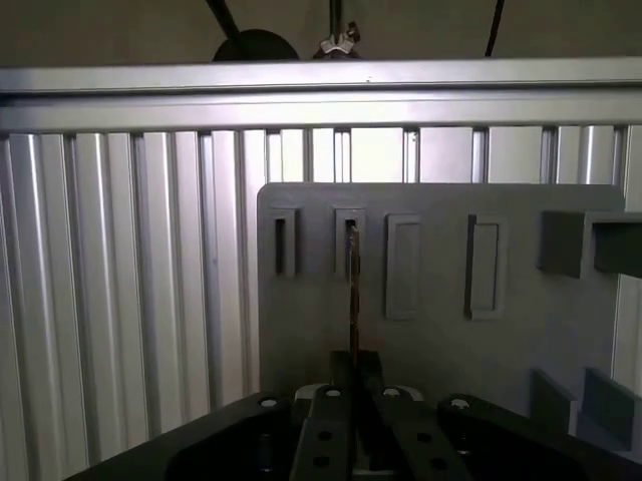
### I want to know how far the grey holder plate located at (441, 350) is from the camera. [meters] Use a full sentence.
From the lens, the grey holder plate located at (441, 350) is about 0.229 m away.

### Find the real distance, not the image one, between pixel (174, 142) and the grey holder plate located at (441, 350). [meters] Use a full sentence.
The Euclidean distance from pixel (174, 142) to the grey holder plate located at (441, 350) measures 0.196 m.

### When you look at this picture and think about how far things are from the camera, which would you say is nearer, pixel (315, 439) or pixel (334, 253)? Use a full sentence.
In the comparison between pixel (315, 439) and pixel (334, 253), the closer to the camera is pixel (315, 439).

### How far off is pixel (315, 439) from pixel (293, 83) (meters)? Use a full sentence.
The vector from pixel (293, 83) to pixel (315, 439) has a length of 0.189 m.

